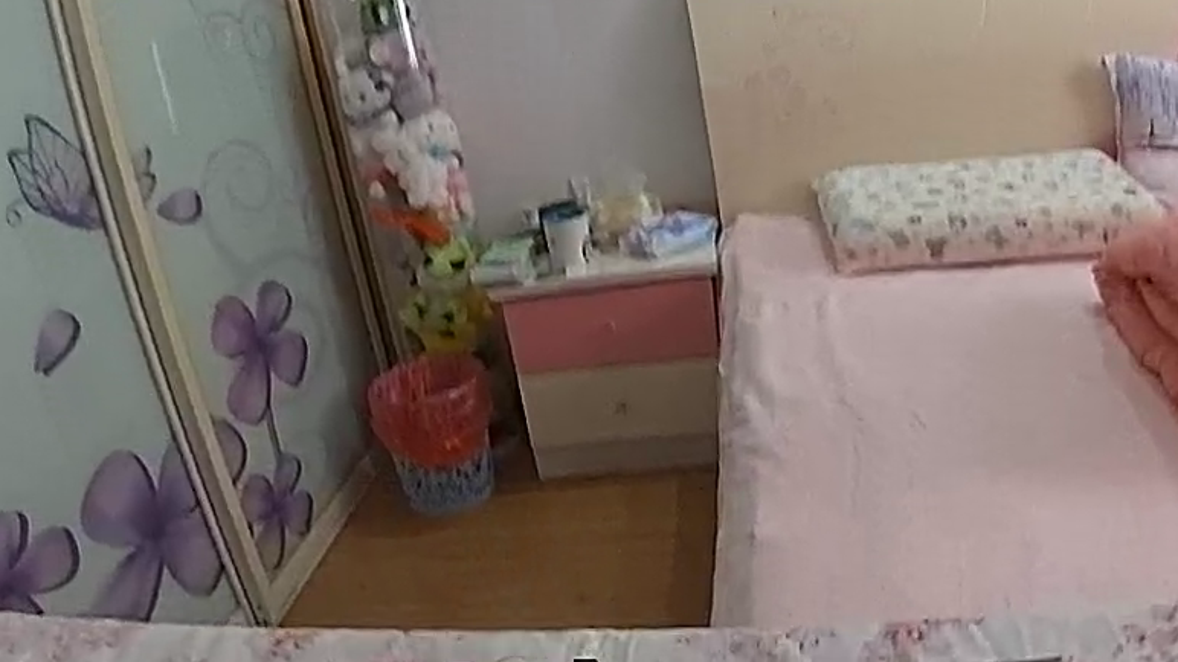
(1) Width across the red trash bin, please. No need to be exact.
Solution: About 0.23 m
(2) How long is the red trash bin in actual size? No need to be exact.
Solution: About 0.36 m
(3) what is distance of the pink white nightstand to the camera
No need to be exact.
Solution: About 1.93 m
